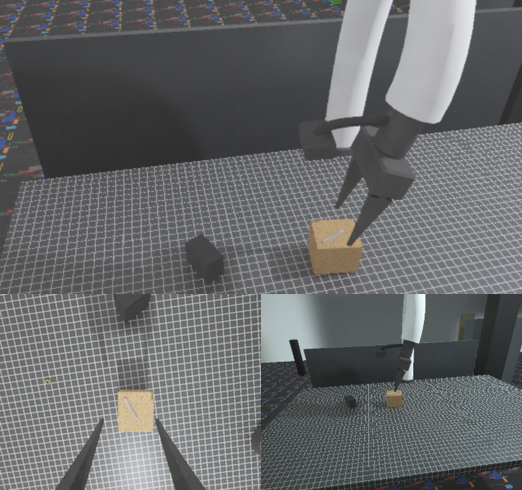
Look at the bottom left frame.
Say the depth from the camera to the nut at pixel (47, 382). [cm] 24.0 cm
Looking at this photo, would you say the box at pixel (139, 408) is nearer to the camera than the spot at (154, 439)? yes
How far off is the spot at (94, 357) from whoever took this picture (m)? 0.237 m
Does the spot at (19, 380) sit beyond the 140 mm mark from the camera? yes
